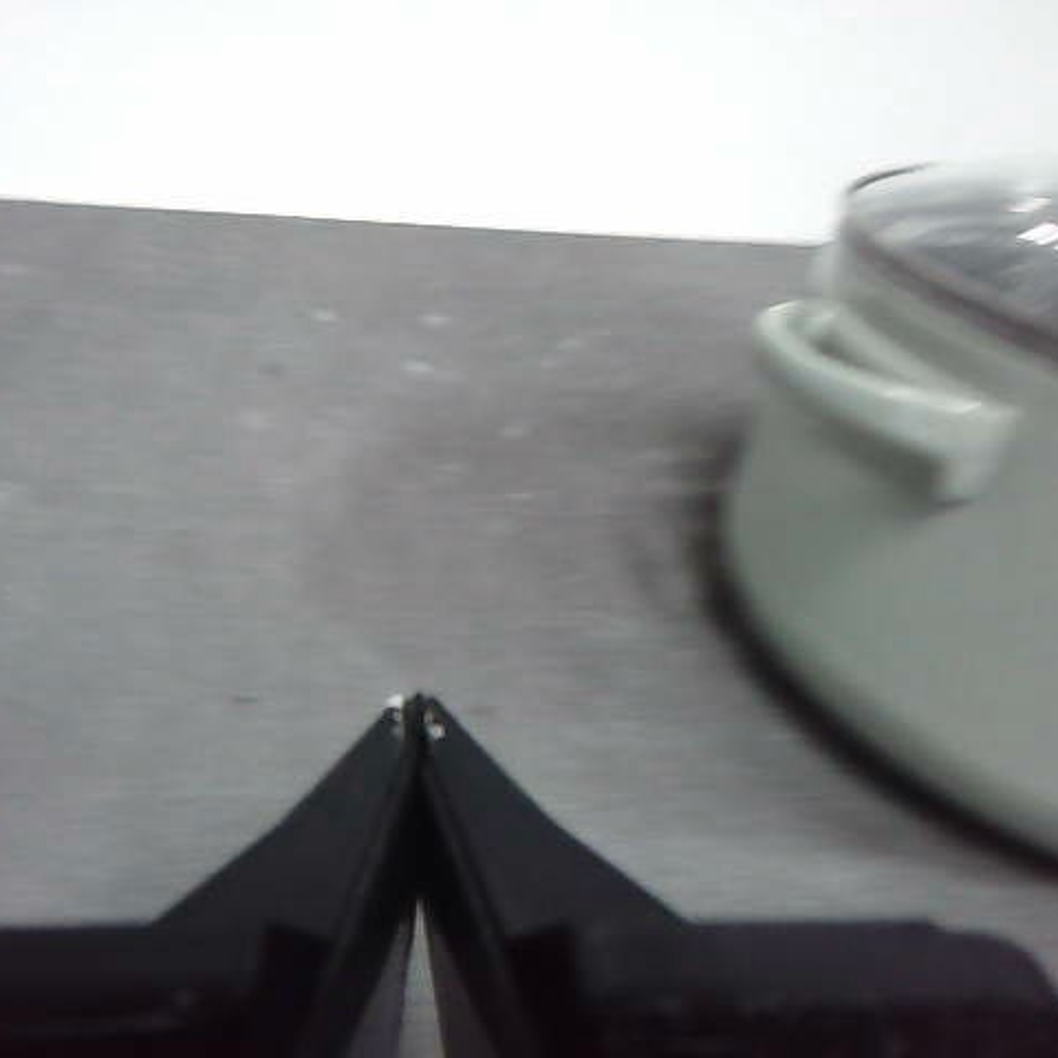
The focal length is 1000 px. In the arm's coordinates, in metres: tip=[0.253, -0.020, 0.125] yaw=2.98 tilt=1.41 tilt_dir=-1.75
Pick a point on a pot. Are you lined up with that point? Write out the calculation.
Pot: pixel (926, 598)
Spot straight below the gripper: below the image
Gap right in the image ≈ 0.139 m
Gap up in the image ≈ 0.116 m
Image right, in the arm's axes = (cos(yaw), sin(yaw)) = (cos(2.98), sin(2.98)) = (-0.987, 0.161)
Image up, in the arm's axes = (-sin(yaw), cos(yaw)) = (-0.161, -0.987)
Move = gap right × image right + gap up × image up = 0.139 × (-0.987, 0.161) + 0.116 × (-0.161, -0.987) = (-0.156, -0.092) m
Goal = tip + move = (0.253, -0.020) + (-0.156, -0.092) = (0.097, -0.112) m
Distance to move = √((-0.156)² + (-0.092)²) = 0.181 m
Lined up (within 0.02 m)? 0.181 ≥ 0.02, so no
